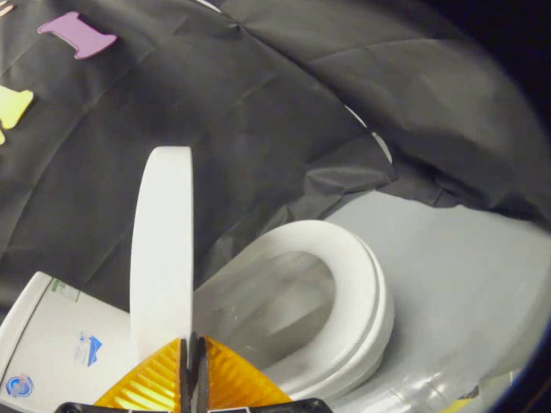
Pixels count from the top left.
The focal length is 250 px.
**Question:** From where the camera stands, is the tank @ <53, 346> or the spot at <246, 113> closer?
**Answer:** the tank @ <53, 346>

**Question:** Which object, the spot at <268, 204> or the spot at <19, 366>, has more distance to the camera?
**Answer:** the spot at <268, 204>

**Question:** Compute the norm of the vector from the tank @ <53, 346> to the spot at <268, 204>. Report lengths in millimeters.
**Answer:** about 921mm

